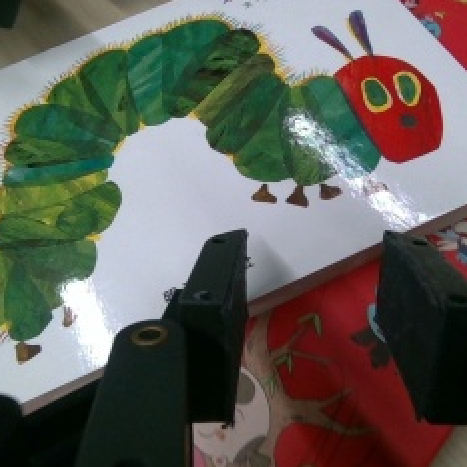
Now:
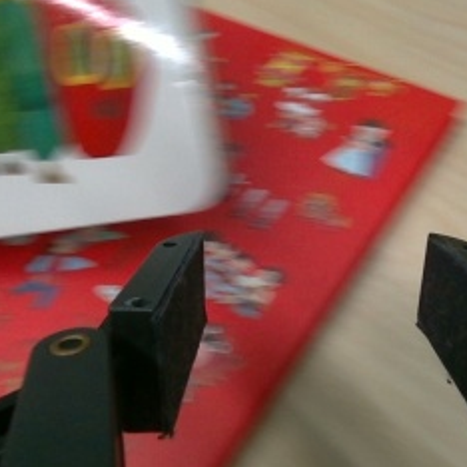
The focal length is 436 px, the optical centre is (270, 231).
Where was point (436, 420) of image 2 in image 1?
out of view
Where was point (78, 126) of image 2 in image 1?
moved
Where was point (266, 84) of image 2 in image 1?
[461, 0]
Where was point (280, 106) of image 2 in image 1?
out of view
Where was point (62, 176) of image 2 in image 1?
moved
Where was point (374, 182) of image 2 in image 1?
out of view
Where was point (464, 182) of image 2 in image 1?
out of view
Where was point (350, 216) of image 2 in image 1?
out of view
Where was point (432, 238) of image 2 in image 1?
on the gripper
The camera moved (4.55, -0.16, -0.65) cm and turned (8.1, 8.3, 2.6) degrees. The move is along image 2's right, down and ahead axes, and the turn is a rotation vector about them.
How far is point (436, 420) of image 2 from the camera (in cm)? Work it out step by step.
Same point in image 1: out of view, so can't triangulate
Depth ≈ 12.3 cm
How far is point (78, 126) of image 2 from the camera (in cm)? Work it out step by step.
Same point in image 1: it moved, so can't triangulate
Depth ≈ 12.8 cm
